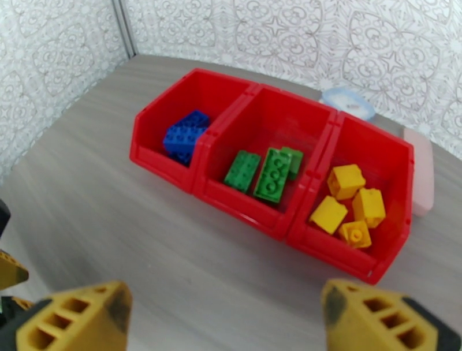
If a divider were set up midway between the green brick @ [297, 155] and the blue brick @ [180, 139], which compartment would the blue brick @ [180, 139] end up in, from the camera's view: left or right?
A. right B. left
B. left
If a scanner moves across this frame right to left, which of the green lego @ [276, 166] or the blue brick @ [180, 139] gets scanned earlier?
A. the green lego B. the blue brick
A. the green lego
